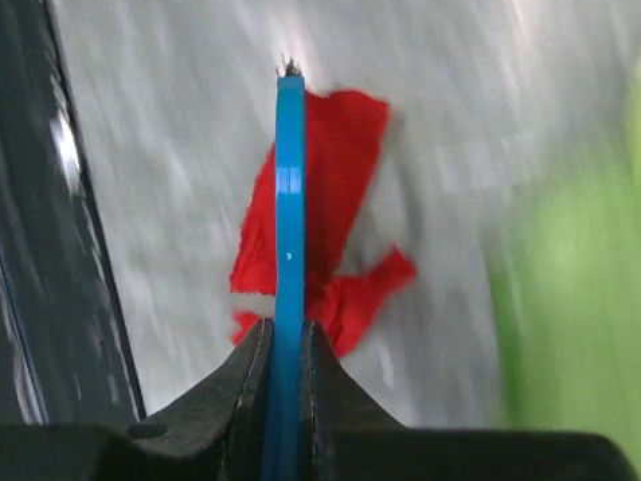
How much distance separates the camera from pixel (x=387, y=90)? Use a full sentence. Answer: From the viewpoint of this photo, pixel (x=387, y=90) is 226 mm away.
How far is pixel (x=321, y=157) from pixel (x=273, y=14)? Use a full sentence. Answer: The estimated distance from pixel (x=273, y=14) to pixel (x=321, y=157) is 70 mm.
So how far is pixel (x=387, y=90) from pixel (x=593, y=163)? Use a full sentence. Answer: Pixel (x=387, y=90) and pixel (x=593, y=163) sit about 87 mm from each other.
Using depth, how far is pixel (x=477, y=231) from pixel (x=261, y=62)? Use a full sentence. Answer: Taking depth into account, pixel (x=477, y=231) and pixel (x=261, y=62) are 119 mm apart.
